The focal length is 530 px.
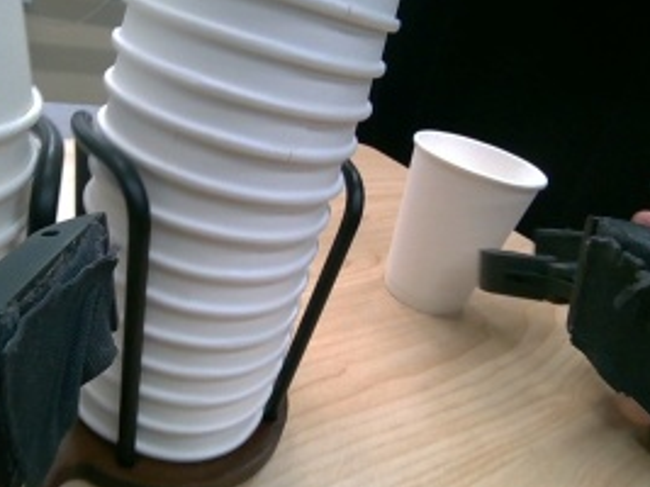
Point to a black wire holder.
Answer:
(132,256)

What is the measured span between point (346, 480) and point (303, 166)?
0.148 metres

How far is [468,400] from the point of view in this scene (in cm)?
30.6

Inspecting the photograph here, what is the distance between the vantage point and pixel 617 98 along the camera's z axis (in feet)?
3.519

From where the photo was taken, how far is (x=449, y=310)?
0.379 metres

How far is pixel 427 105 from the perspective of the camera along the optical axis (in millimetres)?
1471

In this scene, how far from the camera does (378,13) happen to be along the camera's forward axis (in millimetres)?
148

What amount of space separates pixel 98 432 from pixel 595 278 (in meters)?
0.183

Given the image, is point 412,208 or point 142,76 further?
point 412,208

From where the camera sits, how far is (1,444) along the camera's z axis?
66 mm

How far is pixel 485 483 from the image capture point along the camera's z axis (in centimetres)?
25.6

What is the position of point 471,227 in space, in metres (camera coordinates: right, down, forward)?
(0.091, -0.010, 0.338)

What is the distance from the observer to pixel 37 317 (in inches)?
2.78

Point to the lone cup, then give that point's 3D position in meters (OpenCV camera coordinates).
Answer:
(454, 220), at (0.080, -0.015, 0.338)

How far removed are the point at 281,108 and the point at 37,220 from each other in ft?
0.229

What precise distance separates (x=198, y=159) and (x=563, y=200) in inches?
46.32

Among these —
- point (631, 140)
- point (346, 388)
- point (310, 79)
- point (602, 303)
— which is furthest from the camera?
point (631, 140)

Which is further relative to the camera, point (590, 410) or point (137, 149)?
point (590, 410)

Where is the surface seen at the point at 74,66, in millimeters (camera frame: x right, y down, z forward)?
(-733, -516, 1482)
